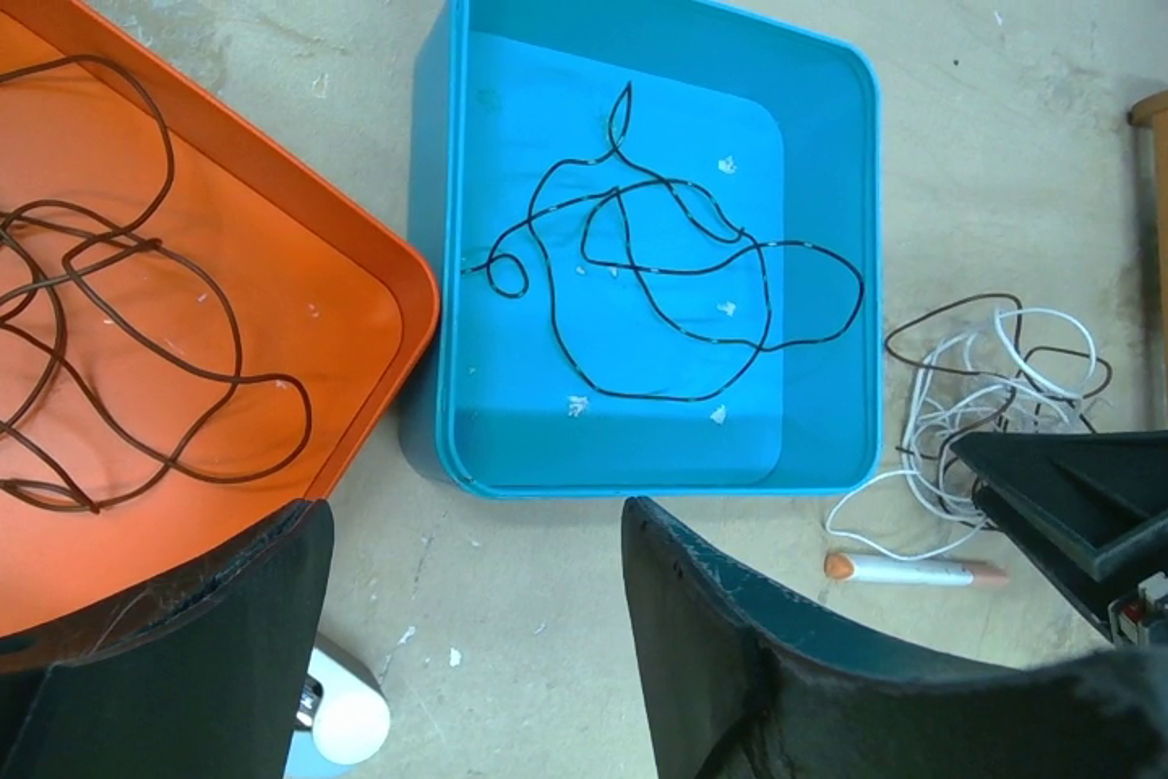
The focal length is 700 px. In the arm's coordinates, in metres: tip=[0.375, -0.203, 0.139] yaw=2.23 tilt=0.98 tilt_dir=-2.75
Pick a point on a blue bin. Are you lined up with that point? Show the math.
Blue bin: pixel (818, 438)
Where the gripper would land if lowered straight down: (366, 491)
Error right in the picture ≈ 0.195 m
Error up in the picture ≈ 0.022 m
Picture right, in the arm's axes = (cos(yaw), sin(yaw)) = (cos(2.23), sin(2.23)) = (-0.612, 0.790)
Picture up, in the arm's axes = (-sin(yaw), cos(yaw)) = (-0.790, -0.612)
Move = error right × picture right + error up × picture up = 0.195 × (-0.612, 0.790) + 0.022 × (-0.790, -0.612) = (-0.137, 0.141) m
New position = tip + move = (0.375, -0.203) + (-0.137, 0.141) = (0.238, -0.062) m
Length of the move = √((-0.137)² + 0.141²) = 0.197 m
Lined up (within 0.02 m)? 0.197 ≥ 0.02, so no
